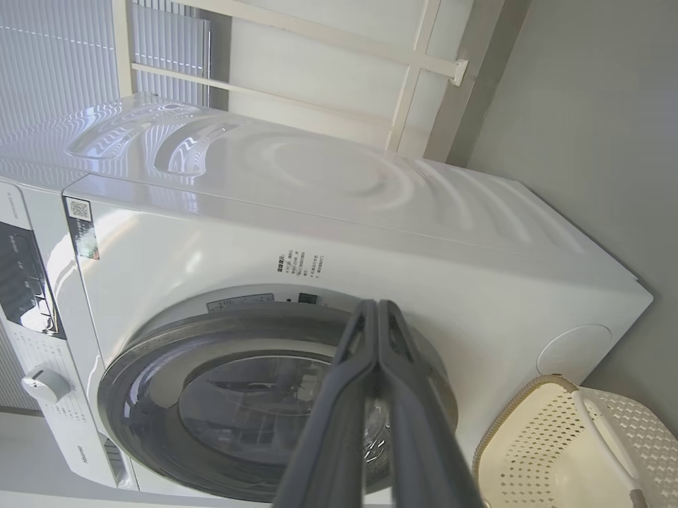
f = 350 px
How far is the spot at (63, 68) from where the picture was taken (millimetres)? Digits only.
Answer:
989
From the camera, how far is the spot at (15, 42) (millimetres)? Digits only.
Answer:
955
Work out how far the spot at (96, 383) is from the camera's viewpoint. Use millimetres. Digits only.
Answer:
458
Please report the distance between the lens and the spot at (522, 468). Use millimetres. Digits only.
Answer:
515
Need depth of the spot at (402, 189) from the camera. Use millimetres. Digits only.
Answer:
499
What is the depth value of the spot at (298, 152) (millimetres)? Digits only.
Answer:
535
